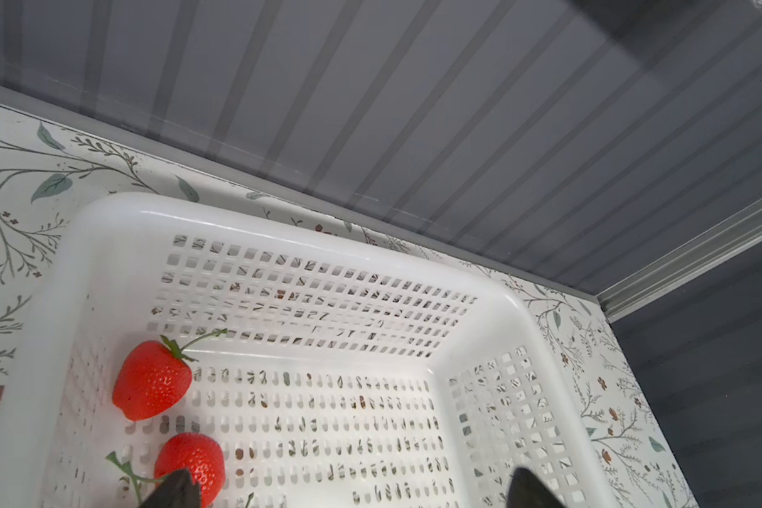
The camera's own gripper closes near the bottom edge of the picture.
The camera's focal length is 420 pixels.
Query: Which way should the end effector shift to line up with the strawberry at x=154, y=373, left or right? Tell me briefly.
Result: Left!
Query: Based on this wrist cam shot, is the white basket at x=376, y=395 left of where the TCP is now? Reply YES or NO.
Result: NO.
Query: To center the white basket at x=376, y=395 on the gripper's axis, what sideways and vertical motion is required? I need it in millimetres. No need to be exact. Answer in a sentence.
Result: It's 24 millimeters right and 180 millimeters down.
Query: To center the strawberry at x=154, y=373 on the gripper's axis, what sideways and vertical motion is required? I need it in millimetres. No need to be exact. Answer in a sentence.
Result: The gripper should go 113 millimeters left and 84 millimeters down.
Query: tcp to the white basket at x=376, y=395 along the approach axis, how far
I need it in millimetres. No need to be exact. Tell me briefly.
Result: Looks like 209 millimeters.
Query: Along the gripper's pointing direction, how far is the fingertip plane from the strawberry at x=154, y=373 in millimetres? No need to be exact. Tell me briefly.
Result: Approx. 128 millimeters.
